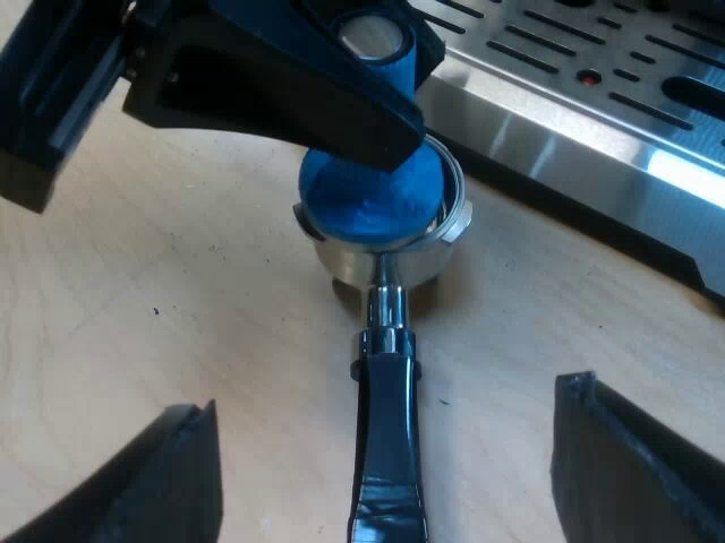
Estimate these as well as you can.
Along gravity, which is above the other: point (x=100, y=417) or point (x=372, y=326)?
point (x=372, y=326)

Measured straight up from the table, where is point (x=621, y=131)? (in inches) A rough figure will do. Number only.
2

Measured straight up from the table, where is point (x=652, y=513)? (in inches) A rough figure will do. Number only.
6

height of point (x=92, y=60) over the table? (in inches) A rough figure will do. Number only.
6

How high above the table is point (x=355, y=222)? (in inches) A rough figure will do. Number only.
3

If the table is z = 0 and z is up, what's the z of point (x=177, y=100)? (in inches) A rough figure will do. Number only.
5

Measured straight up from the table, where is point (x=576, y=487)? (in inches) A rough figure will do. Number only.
6

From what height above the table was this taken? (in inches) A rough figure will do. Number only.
10

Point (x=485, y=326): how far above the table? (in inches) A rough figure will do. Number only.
0

